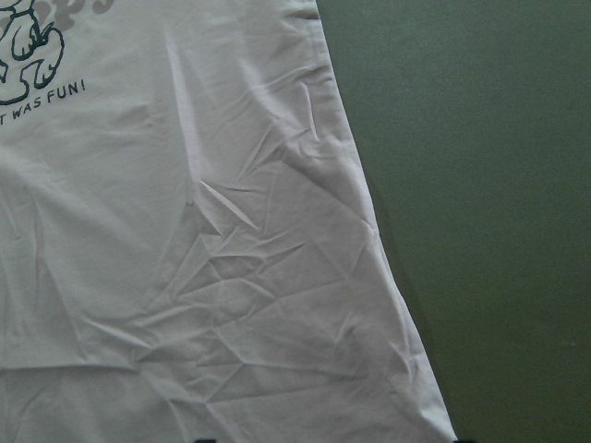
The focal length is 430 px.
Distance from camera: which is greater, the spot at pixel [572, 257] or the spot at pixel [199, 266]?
Looks like the spot at pixel [199, 266].

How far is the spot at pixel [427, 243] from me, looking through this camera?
It's roughly 9.4 inches from the lens.

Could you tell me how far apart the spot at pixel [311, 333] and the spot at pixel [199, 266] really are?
Around 3.2 inches.

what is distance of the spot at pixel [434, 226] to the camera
Around 9.5 inches.

